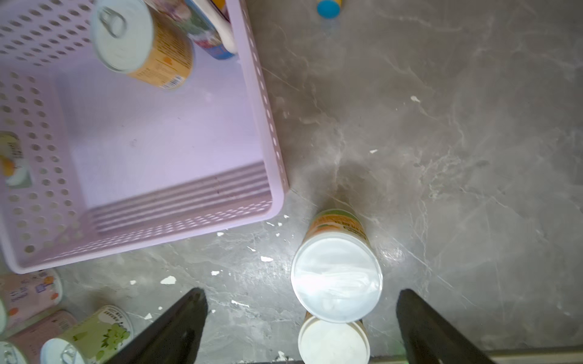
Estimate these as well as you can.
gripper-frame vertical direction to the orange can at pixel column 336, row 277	Down
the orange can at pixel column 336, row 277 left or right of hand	Right
